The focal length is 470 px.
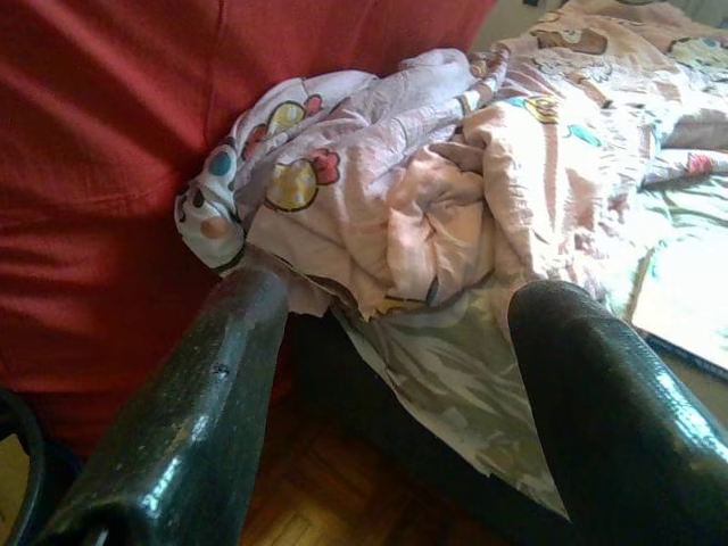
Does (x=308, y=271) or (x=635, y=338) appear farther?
(x=308, y=271)

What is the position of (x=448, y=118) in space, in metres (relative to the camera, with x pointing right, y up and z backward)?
(0.105, 0.201, -0.583)

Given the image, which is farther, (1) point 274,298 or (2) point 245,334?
(1) point 274,298

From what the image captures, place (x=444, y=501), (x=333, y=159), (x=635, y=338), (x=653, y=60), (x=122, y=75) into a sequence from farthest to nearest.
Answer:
1. (x=653, y=60)
2. (x=444, y=501)
3. (x=333, y=159)
4. (x=122, y=75)
5. (x=635, y=338)

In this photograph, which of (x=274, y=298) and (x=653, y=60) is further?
(x=653, y=60)

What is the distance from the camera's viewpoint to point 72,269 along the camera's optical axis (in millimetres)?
440

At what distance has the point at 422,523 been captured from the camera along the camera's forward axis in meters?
0.713

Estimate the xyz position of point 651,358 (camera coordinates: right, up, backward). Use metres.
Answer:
(0.041, -0.012, -0.066)

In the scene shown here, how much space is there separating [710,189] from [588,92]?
26.5cm

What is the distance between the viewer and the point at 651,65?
92.2cm

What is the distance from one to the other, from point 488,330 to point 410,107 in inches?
11.90

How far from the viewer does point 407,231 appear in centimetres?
44.5

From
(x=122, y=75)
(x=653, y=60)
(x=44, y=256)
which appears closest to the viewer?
(x=122, y=75)

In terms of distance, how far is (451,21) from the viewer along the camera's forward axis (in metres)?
0.726

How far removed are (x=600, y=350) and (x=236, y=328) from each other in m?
0.056

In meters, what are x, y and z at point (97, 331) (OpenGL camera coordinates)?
(-0.288, -0.057, -0.496)

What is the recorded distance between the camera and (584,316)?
77mm

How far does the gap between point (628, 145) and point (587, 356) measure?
0.581 metres

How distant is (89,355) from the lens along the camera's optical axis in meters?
0.503

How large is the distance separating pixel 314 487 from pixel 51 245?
0.523 meters

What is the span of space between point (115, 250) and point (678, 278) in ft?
1.895

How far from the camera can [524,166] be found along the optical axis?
1.516ft

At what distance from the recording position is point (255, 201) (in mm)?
514
